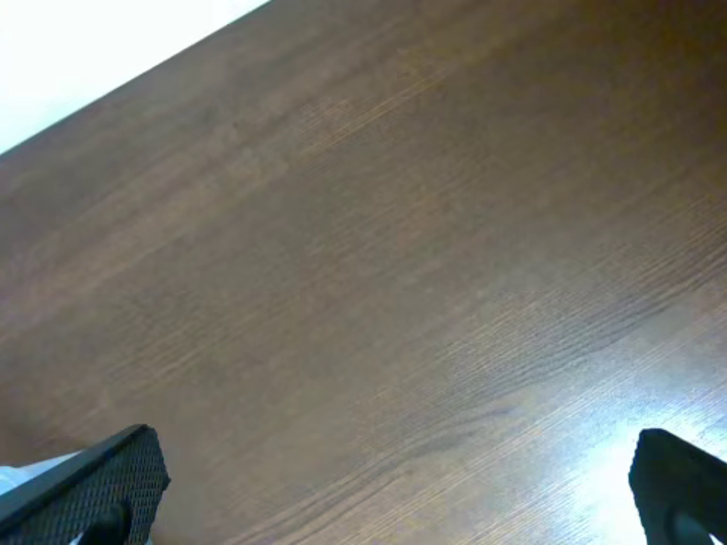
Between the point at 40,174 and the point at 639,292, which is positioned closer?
the point at 639,292

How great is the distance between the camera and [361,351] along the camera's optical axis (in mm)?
415

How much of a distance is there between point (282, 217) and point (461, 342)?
18.7cm

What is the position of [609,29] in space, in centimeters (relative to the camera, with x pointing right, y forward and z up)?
(22.6, 43.4, 22.3)

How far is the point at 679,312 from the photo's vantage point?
40.2cm

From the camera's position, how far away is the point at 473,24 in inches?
17.37

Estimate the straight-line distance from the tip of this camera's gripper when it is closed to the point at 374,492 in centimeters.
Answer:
34.0

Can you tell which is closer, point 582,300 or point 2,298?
point 582,300

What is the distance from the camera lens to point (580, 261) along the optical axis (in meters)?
0.412

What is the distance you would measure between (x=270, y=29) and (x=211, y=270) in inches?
8.88

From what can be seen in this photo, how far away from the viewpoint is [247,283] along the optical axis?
1.400ft

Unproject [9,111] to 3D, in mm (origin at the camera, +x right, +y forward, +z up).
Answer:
(-289, 416, 132)

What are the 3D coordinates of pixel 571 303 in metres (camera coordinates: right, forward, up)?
(0.178, 0.409, -0.026)

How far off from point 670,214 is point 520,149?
143 mm

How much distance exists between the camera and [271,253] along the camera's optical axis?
42.8 centimetres

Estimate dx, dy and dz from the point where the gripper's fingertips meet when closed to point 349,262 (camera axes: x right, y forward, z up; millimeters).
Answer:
(-17, 329, 43)

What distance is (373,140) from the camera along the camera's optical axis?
435 millimetres

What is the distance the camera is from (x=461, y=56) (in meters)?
0.439

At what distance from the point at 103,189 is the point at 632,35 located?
0.495m

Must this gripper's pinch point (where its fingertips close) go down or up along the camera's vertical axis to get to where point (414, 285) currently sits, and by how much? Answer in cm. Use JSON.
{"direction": "up", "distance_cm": 2.4}

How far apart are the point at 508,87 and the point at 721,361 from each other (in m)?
0.300

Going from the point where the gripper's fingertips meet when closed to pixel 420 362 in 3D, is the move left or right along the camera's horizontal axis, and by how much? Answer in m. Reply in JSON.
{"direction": "right", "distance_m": 0.043}

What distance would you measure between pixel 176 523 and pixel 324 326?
200 mm

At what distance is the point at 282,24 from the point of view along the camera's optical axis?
1.480 ft
